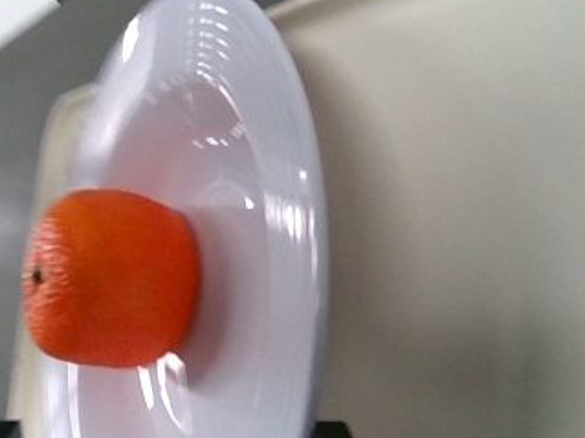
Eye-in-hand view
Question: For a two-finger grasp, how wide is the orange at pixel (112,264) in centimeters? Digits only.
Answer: 6.5

